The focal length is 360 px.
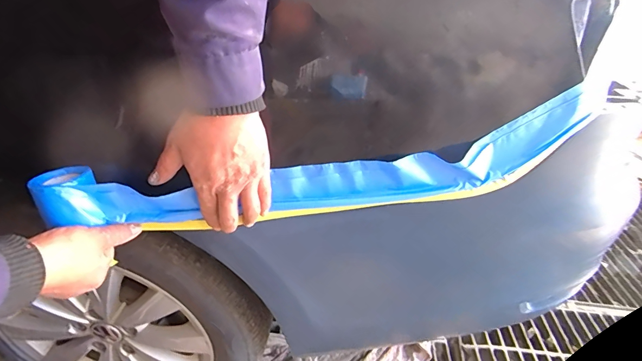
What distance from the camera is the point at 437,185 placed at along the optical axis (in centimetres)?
49.3

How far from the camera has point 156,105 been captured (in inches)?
24.79

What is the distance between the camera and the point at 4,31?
1.777 feet

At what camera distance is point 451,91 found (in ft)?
3.107

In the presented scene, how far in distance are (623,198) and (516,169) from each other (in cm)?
23.5

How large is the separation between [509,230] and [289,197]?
348 mm

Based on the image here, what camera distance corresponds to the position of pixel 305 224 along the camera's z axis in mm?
510

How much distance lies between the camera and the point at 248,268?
51.5cm

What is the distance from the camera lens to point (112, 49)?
0.595 meters

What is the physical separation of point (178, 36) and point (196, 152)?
4.66 inches

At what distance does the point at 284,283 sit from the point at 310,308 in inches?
2.57

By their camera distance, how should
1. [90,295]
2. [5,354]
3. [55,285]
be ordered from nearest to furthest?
1. [55,285]
2. [90,295]
3. [5,354]

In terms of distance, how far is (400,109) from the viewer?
3.383ft

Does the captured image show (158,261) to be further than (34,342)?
No

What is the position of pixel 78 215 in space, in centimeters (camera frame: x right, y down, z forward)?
(-28.3, 4.1, 41.4)

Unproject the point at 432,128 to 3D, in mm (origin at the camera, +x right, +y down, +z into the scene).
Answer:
(326, -151, 1038)

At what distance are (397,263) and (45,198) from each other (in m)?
0.466

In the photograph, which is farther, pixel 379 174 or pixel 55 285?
pixel 379 174

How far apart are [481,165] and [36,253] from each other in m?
0.517

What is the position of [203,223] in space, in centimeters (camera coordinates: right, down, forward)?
(-15.8, 5.8, 47.7)

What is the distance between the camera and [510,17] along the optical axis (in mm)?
690

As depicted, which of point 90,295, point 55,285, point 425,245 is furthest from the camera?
point 90,295
